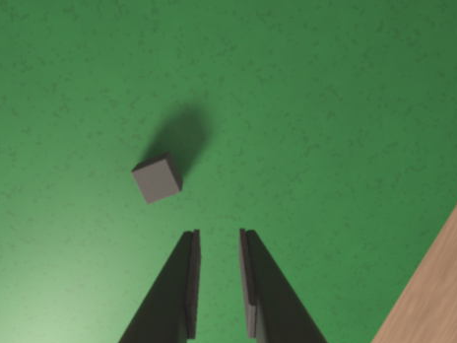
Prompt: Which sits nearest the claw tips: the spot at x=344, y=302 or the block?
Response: The block.

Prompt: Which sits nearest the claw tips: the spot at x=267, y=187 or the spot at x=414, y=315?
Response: The spot at x=267, y=187.

